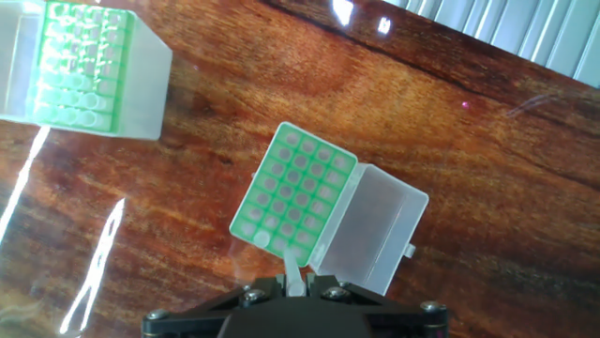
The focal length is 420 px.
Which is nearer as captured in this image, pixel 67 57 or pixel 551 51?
pixel 67 57

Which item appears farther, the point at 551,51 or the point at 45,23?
the point at 551,51

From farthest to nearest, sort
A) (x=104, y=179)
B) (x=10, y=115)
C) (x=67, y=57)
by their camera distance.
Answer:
(x=104, y=179) > (x=10, y=115) > (x=67, y=57)

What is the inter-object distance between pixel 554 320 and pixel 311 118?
0.414 meters

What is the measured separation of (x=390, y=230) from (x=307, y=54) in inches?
9.87

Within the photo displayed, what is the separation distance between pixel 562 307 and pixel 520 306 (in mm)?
55

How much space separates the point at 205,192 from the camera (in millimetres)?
554

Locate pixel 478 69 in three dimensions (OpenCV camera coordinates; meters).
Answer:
(0.229, -0.124, 0.553)

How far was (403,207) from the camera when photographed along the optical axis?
1.759ft

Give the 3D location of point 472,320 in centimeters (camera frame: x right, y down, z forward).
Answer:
(22.3, 20.3, 55.7)

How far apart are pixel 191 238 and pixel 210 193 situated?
0.209 feet

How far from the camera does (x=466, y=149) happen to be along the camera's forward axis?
0.554m

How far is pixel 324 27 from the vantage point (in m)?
0.552

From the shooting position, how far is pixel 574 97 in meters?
0.554

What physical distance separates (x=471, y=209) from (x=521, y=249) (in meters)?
0.084

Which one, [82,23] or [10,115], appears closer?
[82,23]

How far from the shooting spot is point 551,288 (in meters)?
0.557

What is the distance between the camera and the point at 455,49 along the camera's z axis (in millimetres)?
553

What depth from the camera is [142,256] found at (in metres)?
0.555

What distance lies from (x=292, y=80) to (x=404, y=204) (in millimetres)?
214

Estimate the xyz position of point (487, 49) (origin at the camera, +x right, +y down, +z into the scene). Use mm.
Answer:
(241, -150, 553)

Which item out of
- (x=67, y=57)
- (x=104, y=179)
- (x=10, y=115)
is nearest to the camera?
(x=67, y=57)

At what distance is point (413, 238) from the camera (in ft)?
1.821
